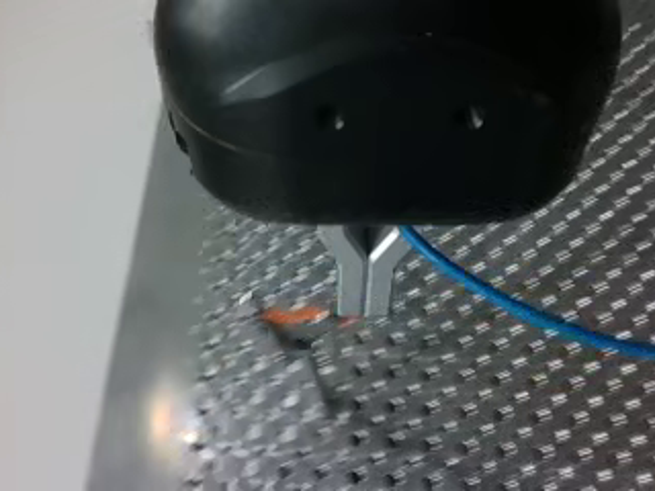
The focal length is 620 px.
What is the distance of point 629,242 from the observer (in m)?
0.388

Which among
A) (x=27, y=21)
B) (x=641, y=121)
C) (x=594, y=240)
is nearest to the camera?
(x=594, y=240)

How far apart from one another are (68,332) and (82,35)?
0.251 metres

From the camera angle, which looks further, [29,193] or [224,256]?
[29,193]

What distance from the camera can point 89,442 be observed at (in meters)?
0.354

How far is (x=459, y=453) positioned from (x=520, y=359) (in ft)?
0.214

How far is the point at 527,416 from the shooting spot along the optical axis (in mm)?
346

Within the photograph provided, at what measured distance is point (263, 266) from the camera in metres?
0.395

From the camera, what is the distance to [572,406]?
1.137 ft

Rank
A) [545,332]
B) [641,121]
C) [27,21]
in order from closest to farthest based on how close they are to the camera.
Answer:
[545,332] → [641,121] → [27,21]

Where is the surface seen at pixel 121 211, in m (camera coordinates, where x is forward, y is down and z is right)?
(0.424, -0.023, -0.141)

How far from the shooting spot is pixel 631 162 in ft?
1.356

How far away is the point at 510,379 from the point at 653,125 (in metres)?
0.205

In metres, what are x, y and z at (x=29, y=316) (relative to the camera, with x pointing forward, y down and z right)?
(0.391, 0.045, -0.189)

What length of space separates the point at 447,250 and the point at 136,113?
0.251 m

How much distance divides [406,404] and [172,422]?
135 mm

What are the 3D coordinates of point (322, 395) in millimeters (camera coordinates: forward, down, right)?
(357, 87, -3)

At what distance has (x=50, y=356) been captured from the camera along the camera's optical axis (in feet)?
1.242

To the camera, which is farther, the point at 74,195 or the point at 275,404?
the point at 74,195

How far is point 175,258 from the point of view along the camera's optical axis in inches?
15.81

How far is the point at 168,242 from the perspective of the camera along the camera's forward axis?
0.407 metres

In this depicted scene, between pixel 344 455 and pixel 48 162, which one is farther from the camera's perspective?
pixel 48 162

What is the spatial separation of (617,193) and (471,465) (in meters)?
0.197
